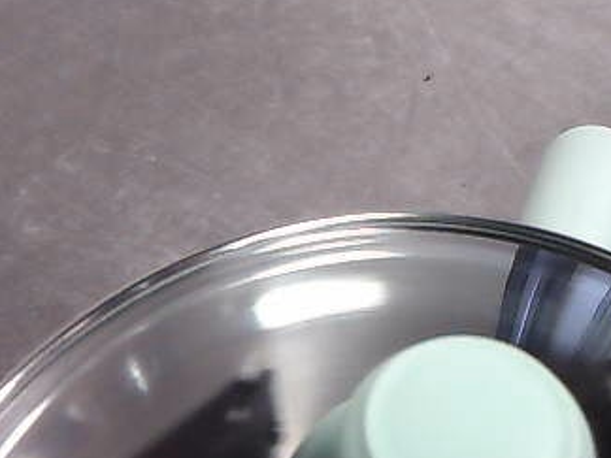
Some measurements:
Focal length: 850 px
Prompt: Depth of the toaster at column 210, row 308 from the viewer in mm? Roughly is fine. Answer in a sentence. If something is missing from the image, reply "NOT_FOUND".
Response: NOT_FOUND

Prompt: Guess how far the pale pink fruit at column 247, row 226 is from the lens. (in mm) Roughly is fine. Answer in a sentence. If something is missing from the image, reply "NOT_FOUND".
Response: NOT_FOUND

Prompt: what depth is the spot at column 332, row 455 at
(in mm) Roughly is fine. Tell me briefly.
Response: Maybe 113 millimetres.

Prompt: Say the depth of the lid at column 197, row 357. (in mm) Roughly is fine. Answer in a sentence. If something is missing from the image, reply "NOT_FOUND".
Response: The lid at column 197, row 357 sits about 163 millimetres away.

Prompt: Distance from camera to the spot at column 447, row 187: does it exceed 260 millimetres? (Y/N)
Response: Y

